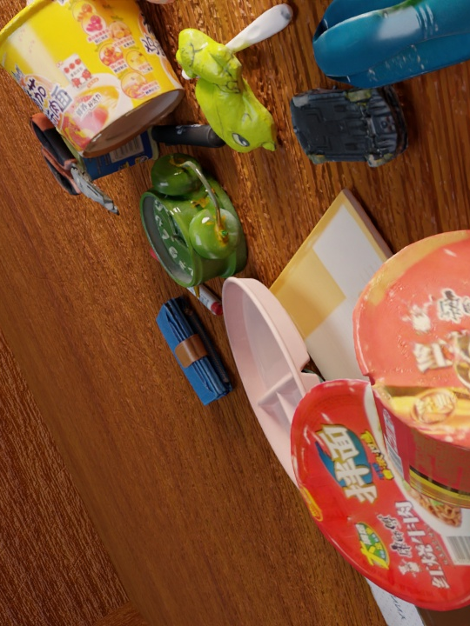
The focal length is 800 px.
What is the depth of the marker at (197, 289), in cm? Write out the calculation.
Edge pixels: (151, 247), (221, 315)
Physical size across the line of sight ≈ 11.1 cm
Apparent size = √((221 − 151)² + (315 − 247)²) = 98 px
Distance from the camera = focal length × physical size / apparent size = 800 × 11.1 / 98 = 90.6 cm
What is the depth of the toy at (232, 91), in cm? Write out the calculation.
Edge pixels: (187, 28), (257, 148)
Physical size across the line of sight ≈ 10.7 cm
Apparent size = √((257 − 187)² + (148 − 28)²) = 139 px
Distance from the camera = focal length × physical size / apparent size = 800 × 10.7 / 139 = 61.6 cm
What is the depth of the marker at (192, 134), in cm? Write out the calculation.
Edge pixels: (151, 136), (224, 141)
Physical size across the line of sight ≈ 6.7 cm
Apparent size = √((224 − 151)² + (141 − 136)²) = 73 px
Distance from the camera = focal length × physical size / apparent size = 800 × 6.7 / 73 = 73.4 cm
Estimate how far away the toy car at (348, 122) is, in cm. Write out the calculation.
Edge pixels: (292, 126), (407, 126)
Physical size across the line of sight ≈ 7.4 cm
Apparent size = 407 − 292 = 115 px
Distance from the camera = focal length × physical size / apparent size = 800 × 7.4 / 115 = 51.5 cm
